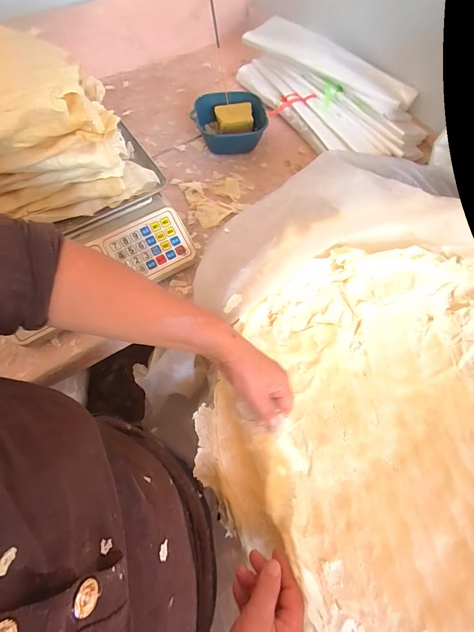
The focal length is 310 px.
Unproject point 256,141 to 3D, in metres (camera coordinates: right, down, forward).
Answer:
(0.040, -0.368, 0.644)

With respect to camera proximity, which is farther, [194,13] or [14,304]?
[194,13]

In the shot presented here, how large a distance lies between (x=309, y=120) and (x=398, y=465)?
67.8 cm

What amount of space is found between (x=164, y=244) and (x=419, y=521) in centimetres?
52.1

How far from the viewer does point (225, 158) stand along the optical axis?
66.8cm

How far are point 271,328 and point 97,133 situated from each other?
352 millimetres

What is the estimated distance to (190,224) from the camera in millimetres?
599

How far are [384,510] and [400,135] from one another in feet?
2.091

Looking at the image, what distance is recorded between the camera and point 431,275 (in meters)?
0.463

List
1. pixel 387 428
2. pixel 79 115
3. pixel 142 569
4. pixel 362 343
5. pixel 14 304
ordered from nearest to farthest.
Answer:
pixel 142 569
pixel 14 304
pixel 79 115
pixel 387 428
pixel 362 343

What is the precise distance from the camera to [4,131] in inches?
13.47

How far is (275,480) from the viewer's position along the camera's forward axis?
1.104 ft

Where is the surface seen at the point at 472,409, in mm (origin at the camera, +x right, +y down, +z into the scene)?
(332, 132, 432)

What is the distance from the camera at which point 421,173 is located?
0.509 m

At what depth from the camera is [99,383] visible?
0.850 meters

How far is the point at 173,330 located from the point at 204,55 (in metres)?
0.879

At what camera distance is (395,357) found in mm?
468

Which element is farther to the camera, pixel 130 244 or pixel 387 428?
pixel 130 244

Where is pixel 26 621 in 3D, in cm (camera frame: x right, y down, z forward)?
(-9.1, 13.1, 13.2)

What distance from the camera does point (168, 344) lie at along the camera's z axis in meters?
0.324

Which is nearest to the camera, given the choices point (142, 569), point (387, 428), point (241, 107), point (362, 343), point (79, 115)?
point (142, 569)

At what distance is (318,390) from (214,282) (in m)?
0.217

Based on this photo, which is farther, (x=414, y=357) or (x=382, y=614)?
(x=414, y=357)
